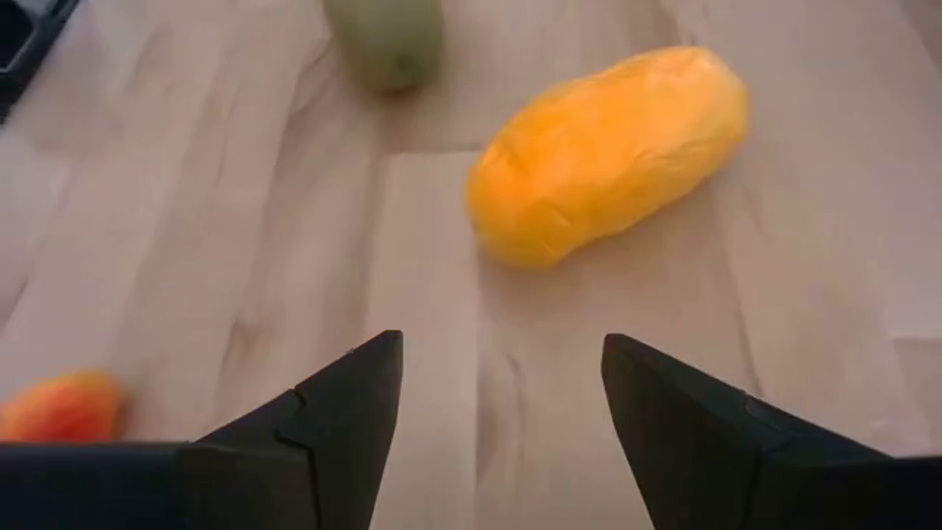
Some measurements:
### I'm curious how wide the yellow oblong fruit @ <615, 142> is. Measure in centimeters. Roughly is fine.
5 centimeters.

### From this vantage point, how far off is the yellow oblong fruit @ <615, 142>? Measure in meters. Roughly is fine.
0.14 meters.

